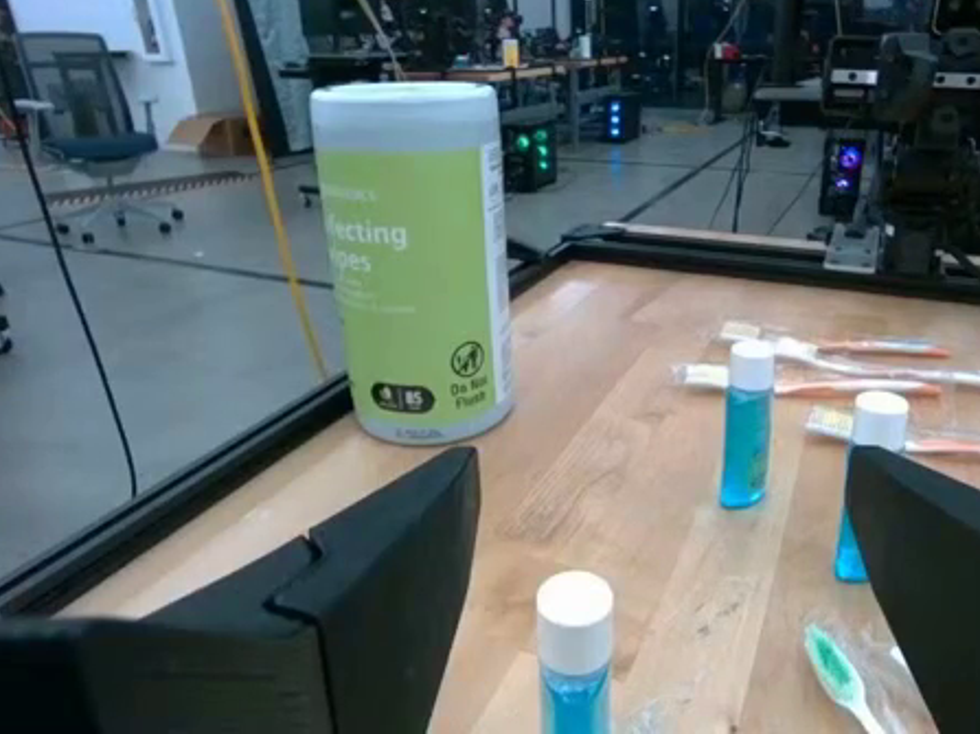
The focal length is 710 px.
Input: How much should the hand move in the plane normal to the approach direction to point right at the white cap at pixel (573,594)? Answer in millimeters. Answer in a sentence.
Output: In the tool frame, pointing the fingers straight at the white cap at pixel (573,594) calls for a shift of 17 millimeters to the left and 83 millimeters down.
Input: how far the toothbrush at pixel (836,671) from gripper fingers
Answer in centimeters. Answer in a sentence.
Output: From the end effector fingertips to the toothbrush at pixel (836,671) it is 22 centimeters.
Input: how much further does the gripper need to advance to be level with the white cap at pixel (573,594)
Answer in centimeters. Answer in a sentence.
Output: To be level with the white cap at pixel (573,594), the gripper must still advance 7 centimeters.
